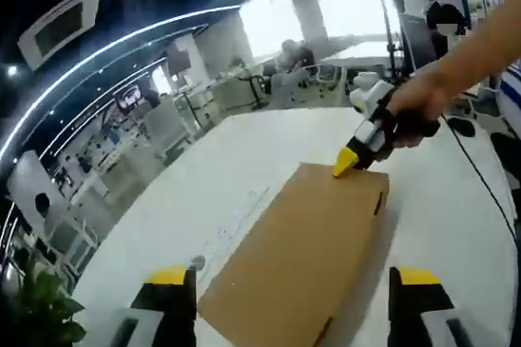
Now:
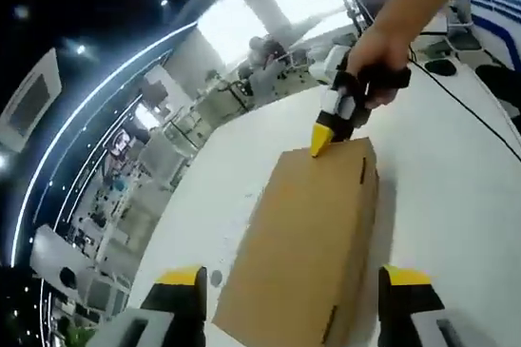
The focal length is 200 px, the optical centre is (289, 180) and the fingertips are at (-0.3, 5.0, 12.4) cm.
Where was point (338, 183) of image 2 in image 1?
[353, 208]
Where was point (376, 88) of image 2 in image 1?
[406, 131]
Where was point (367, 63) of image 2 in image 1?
[407, 107]
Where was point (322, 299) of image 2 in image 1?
[321, 310]
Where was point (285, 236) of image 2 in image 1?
[294, 245]
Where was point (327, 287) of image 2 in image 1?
[325, 301]
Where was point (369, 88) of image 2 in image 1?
[397, 128]
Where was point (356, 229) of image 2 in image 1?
[363, 253]
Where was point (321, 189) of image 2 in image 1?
[337, 210]
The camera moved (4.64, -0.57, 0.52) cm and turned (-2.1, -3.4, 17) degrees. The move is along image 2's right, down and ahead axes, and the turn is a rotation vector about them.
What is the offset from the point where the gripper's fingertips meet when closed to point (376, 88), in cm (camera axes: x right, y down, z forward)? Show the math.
Match in image 1: (406, 131)
Lens distortion: too large to triangulate
Estimated depth ≈ 25.1 cm
Right of the camera ≈ 12.9 cm
Down from the camera ≈ -13.5 cm
Offset = (right, down, depth) - fingertips = (12.9, -13.5, 25.1) - (-0.3, 5.0, 12.4) = (13.2, -18.5, 12.7) cm
Between the fingers? no
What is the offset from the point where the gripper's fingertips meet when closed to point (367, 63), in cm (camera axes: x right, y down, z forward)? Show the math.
Match in image 1: (407, 107)
Lens distortion: too large to triangulate
Estimated depth ≈ 22.8 cm
Right of the camera ≈ 10.9 cm
Down from the camera ≈ -16.4 cm
Offset = (right, down, depth) - fingertips = (10.9, -16.4, 22.8) - (-0.3, 5.0, 12.4) = (11.2, -21.4, 10.4) cm
Between the fingers? no
